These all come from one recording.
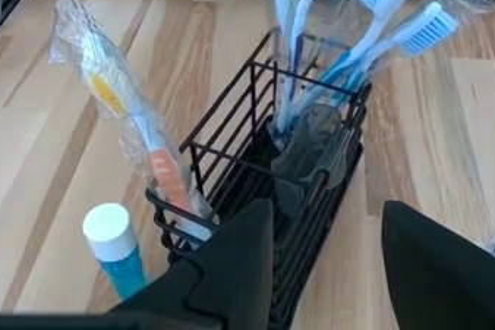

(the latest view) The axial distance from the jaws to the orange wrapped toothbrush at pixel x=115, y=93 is 6.4 cm.
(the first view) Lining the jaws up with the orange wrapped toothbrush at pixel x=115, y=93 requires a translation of 6.9 cm left and 1.2 cm up.
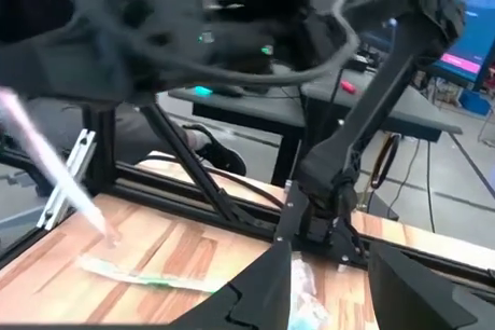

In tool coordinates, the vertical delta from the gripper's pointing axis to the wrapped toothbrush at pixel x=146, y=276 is 20.0 cm down.
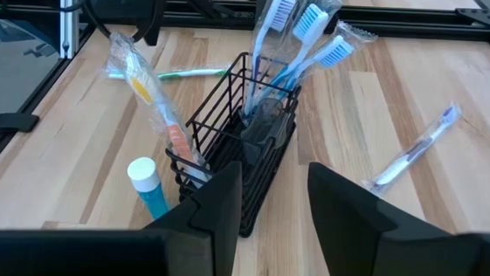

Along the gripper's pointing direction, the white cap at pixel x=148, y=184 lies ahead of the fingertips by 10.1 cm.
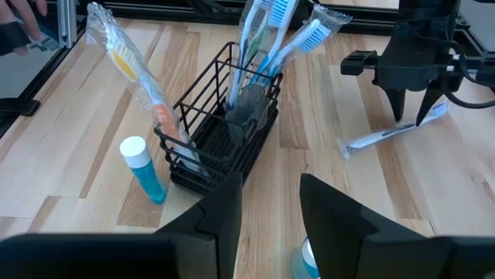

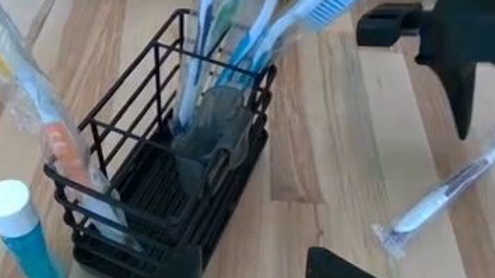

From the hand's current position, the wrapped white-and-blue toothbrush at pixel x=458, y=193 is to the right.
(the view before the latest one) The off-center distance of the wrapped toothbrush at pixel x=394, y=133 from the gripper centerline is 19.6 cm right.
